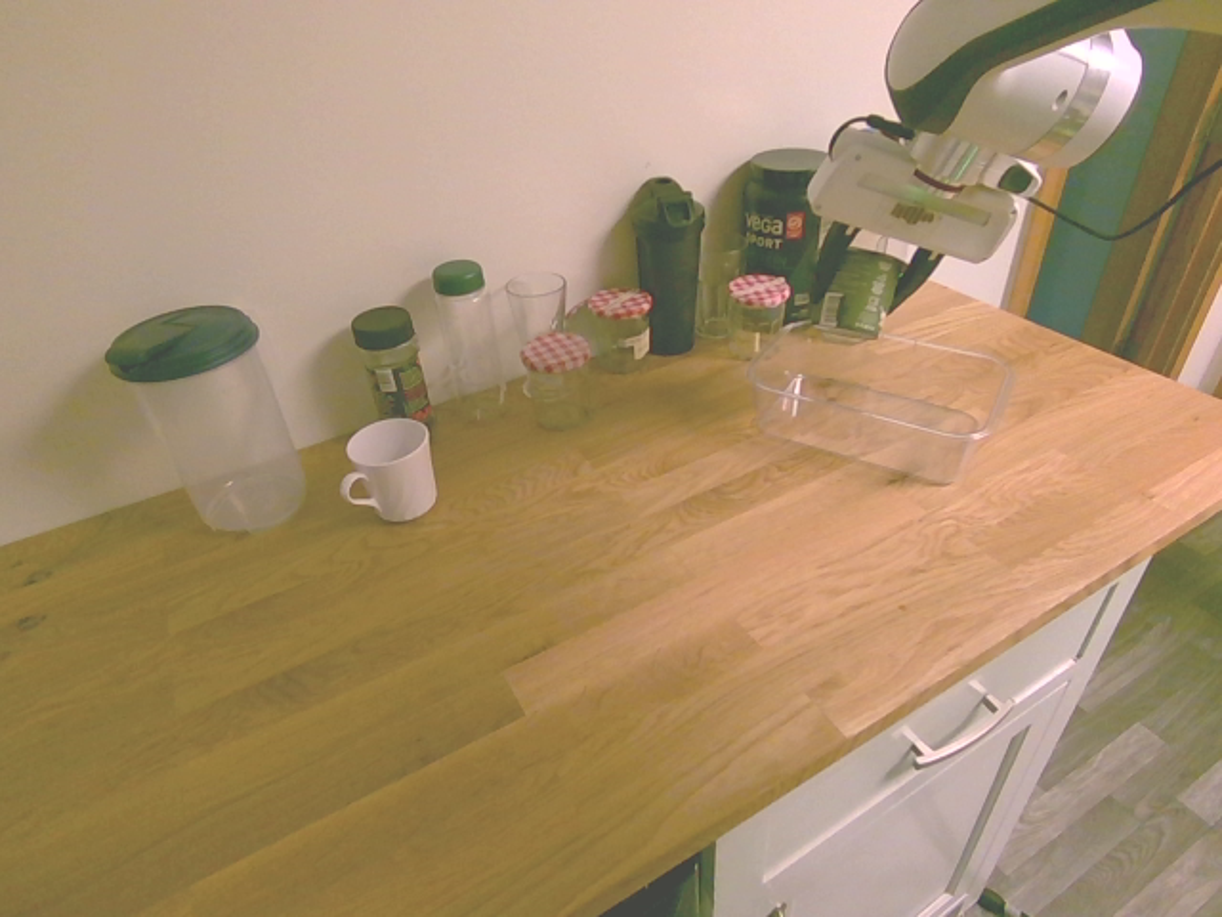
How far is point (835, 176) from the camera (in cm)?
68.9
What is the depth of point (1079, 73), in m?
0.515
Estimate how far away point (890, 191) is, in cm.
69.9
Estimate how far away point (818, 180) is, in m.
0.706
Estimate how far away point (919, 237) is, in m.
0.732
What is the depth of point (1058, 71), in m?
0.512
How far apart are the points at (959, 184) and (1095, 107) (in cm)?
15.9
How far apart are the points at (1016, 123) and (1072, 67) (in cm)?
4.4
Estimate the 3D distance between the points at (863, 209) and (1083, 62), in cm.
21.8
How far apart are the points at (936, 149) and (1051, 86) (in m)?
0.137
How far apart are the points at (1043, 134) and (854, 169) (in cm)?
17.0
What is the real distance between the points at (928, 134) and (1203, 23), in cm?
27.0
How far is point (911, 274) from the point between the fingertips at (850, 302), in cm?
6.8
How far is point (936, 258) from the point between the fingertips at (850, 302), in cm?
9.5
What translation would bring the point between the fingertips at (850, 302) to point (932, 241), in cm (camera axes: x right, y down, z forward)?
5.6, -4.4, -7.7
